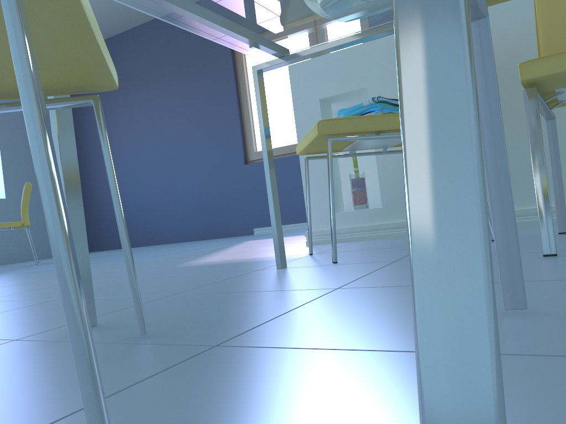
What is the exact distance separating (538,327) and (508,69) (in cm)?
150

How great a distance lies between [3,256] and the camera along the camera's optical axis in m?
5.23

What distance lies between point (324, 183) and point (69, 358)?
160cm

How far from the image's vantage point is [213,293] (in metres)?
1.01

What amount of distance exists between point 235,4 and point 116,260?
7.53 ft

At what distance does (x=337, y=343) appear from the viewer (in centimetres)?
51

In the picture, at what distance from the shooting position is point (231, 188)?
503 centimetres

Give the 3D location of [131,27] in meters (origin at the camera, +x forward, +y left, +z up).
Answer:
(5.58, 1.72, 2.10)

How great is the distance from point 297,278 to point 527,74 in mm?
613

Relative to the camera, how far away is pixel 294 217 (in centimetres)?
469

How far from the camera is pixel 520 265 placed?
529 mm

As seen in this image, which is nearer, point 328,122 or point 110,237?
point 328,122

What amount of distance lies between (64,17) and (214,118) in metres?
4.75

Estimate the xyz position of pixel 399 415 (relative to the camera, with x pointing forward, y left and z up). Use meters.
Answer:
(0.32, -0.08, -0.13)

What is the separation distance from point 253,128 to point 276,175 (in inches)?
22.8

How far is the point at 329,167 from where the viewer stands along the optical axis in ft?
4.20

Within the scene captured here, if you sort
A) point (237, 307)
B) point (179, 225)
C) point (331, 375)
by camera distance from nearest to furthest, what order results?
point (331, 375) < point (237, 307) < point (179, 225)

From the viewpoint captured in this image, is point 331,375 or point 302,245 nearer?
point 331,375

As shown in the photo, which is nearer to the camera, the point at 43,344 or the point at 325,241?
the point at 43,344

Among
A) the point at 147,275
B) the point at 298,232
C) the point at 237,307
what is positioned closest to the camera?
the point at 237,307

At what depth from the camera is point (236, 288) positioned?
1.04 meters

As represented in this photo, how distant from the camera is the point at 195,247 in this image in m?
3.52

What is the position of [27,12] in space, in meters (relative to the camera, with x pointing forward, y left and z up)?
(0.42, 0.22, 0.17)
